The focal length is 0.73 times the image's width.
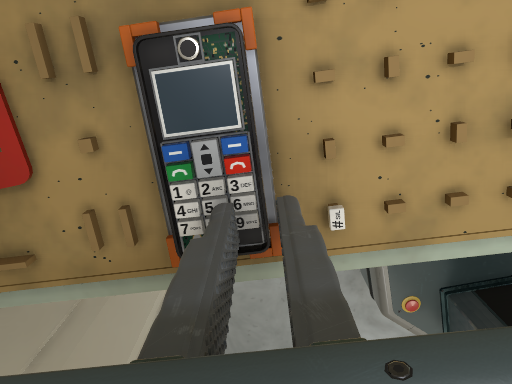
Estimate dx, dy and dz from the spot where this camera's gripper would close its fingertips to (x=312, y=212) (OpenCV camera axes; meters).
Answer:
(0.036, -0.002, 0.034)

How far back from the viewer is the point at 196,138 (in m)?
0.203

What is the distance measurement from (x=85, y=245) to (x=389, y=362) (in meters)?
0.230

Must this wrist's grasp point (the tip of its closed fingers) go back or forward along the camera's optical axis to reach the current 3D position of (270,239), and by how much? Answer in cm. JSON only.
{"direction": "forward", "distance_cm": 2.3}

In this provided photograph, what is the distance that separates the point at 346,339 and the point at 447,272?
96.6 centimetres

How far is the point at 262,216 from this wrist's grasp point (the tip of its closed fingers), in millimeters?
10

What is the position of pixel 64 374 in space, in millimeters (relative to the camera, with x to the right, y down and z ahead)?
(-39, 37, 76)

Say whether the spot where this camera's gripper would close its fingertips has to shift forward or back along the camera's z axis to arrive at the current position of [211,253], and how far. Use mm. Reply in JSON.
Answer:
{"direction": "back", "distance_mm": 63}

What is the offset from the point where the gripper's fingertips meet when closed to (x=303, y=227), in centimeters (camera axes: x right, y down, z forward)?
(1.9, 0.0, -5.0)

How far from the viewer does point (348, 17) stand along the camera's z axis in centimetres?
20.7

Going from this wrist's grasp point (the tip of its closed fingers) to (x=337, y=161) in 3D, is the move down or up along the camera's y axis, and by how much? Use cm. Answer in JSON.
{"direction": "up", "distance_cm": 3.4}

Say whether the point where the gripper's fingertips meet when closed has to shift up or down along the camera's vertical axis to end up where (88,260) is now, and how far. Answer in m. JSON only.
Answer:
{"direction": "down", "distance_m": 0.031}

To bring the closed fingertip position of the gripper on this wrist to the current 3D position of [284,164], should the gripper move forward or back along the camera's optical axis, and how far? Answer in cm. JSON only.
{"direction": "forward", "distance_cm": 2.5}

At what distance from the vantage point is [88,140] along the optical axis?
22.2 centimetres

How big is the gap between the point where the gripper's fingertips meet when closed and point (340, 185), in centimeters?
6.3

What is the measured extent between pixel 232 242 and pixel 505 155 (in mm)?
177

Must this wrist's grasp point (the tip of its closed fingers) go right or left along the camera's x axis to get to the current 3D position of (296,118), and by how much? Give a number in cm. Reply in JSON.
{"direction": "right", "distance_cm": 2.3}

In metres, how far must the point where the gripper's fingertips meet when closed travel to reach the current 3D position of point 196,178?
0.041

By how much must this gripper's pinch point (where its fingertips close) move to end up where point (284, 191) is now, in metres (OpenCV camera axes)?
(0.017, -0.016, 0.030)

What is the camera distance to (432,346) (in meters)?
0.071
